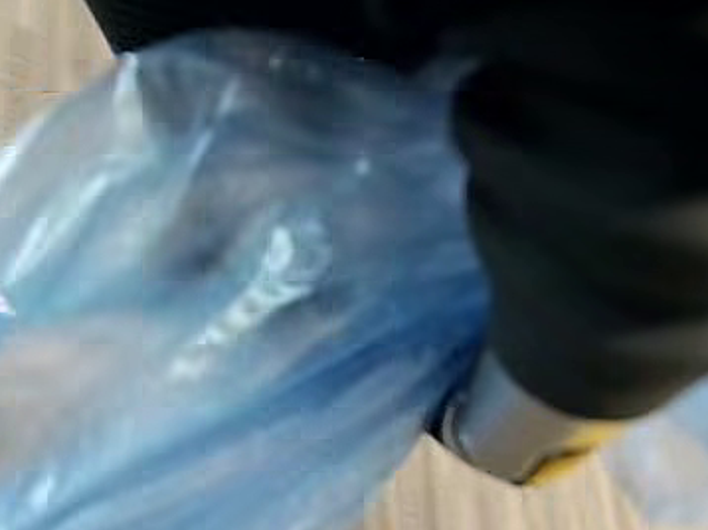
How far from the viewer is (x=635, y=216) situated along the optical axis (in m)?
0.061

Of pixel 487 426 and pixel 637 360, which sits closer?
pixel 637 360

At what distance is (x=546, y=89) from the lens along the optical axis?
0.236 ft

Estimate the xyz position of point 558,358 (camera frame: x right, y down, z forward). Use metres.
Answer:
(0.026, 0.012, 0.076)

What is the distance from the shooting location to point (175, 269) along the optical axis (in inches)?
3.85

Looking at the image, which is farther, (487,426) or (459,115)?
(487,426)

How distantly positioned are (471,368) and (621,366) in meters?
0.031

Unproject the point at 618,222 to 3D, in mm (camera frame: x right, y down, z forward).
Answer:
(27, -4, 62)

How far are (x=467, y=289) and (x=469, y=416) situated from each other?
0.028 m

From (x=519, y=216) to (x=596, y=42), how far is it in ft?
0.069

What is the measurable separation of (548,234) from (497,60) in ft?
0.077

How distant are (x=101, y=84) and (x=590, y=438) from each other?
98 mm

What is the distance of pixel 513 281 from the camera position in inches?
2.85

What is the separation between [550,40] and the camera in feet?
0.237

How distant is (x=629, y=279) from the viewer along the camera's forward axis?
0.205ft

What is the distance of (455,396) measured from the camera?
10.7 cm

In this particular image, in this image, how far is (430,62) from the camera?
88 mm

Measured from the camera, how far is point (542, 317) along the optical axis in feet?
0.238

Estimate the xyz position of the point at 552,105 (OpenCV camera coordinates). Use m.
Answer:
(0.022, -0.018, 0.071)
